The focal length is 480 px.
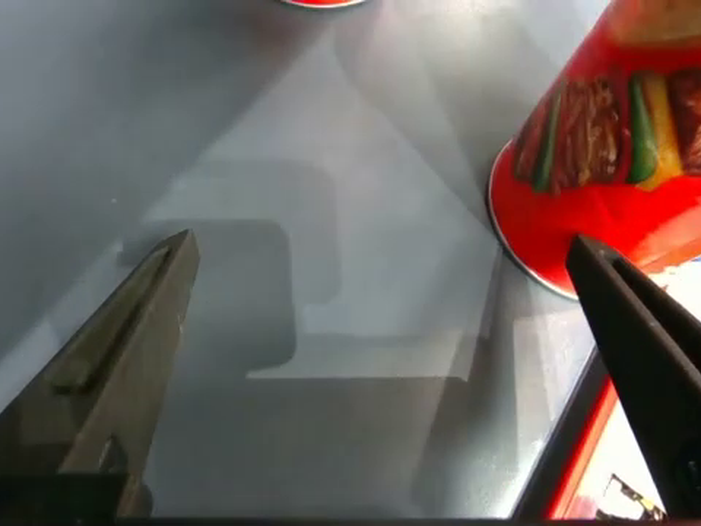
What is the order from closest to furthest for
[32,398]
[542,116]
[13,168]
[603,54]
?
[32,398], [603,54], [542,116], [13,168]

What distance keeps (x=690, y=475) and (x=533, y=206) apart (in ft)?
0.27

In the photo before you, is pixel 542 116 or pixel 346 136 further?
pixel 346 136

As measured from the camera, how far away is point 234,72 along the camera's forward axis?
184mm

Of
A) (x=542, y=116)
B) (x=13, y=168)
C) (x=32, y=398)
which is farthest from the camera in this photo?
(x=13, y=168)

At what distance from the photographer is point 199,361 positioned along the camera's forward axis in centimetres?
14.4

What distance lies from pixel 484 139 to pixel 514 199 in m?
0.04

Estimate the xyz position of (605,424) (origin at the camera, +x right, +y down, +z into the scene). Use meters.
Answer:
(0.076, 0.048, 0.140)

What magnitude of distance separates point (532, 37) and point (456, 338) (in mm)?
136

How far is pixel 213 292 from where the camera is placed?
0.499 ft

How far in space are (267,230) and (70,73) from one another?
0.10 m

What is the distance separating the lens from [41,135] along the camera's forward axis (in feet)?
0.55

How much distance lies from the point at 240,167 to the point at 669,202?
0.421ft

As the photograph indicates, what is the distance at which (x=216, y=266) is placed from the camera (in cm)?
15.6

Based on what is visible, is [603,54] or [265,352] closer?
[603,54]

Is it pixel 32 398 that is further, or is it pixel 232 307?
pixel 232 307

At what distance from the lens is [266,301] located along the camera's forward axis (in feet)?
0.50

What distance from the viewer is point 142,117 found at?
0.572 ft

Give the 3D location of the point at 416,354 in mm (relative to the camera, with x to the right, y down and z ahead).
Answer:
(21, 29, 149)

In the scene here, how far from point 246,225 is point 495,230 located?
0.09 metres

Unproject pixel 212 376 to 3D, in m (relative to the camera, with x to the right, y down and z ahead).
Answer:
(-0.041, 0.034, 0.143)

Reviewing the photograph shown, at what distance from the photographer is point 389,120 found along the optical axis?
0.595 feet

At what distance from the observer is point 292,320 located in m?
0.15
